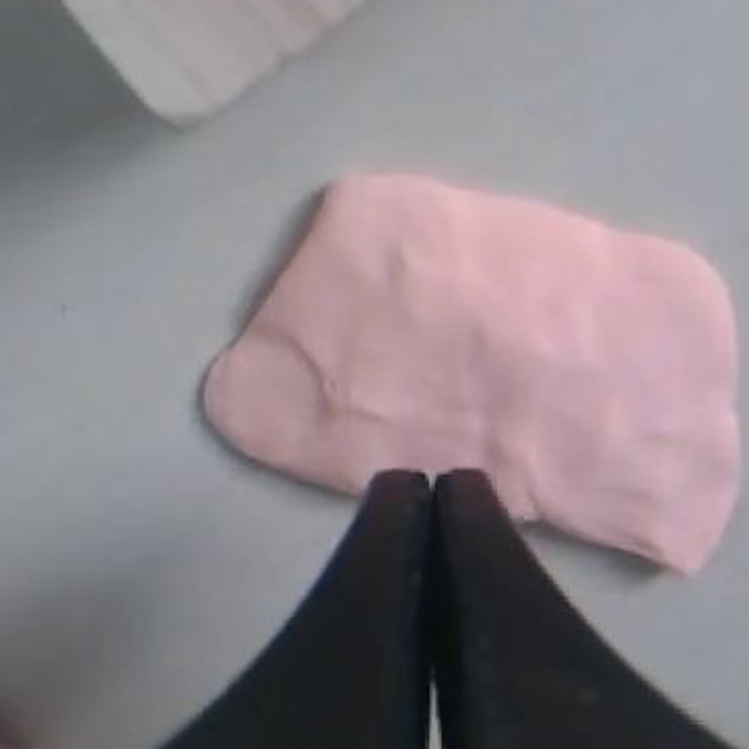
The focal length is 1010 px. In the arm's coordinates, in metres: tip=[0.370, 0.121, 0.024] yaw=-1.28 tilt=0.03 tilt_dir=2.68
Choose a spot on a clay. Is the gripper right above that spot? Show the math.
Clay: pixel (529, 343)
Where the gripper would land: (433, 405)
Offset right in the image ≈ 0.014 m
Offset up in the image ≈ 0.011 m
Image right, in the arm's axes = (cos(yaw), sin(yaw)) = (cos(-1.28), sin(-1.28)) = (0.287, -0.958)
Image up, in the arm's axes = (-sin(yaw), cos(yaw)) = (0.958, 0.287)
Move = offset right * image right + offset up * image up = 0.014 * (0.287, -0.958) + 0.011 * (0.958, 0.287) = (0.015, -0.010) m
Goal = tip + move = (0.370, 0.121) + (0.015, -0.010) = (0.385, 0.111) m
Distance to move = sqrt(0.015^2 + (-0.010)^2) = 0.018 m
Lined up (within 0.02 m)? 0.018 < 0.02, so yes
